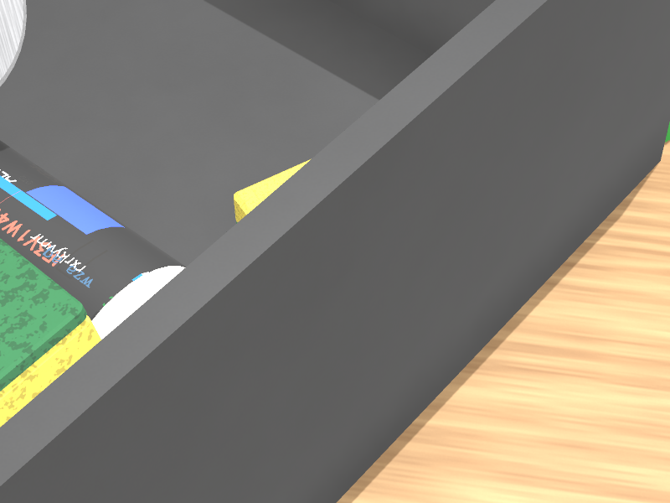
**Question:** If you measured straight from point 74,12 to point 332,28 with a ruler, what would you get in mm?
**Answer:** It comes to 128 mm.

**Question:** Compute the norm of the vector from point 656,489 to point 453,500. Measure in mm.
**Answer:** My estimate is 76 mm.

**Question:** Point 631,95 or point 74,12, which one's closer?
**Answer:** It looks like point 631,95 is nearer.

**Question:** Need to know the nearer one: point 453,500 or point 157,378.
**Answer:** Going with point 157,378.

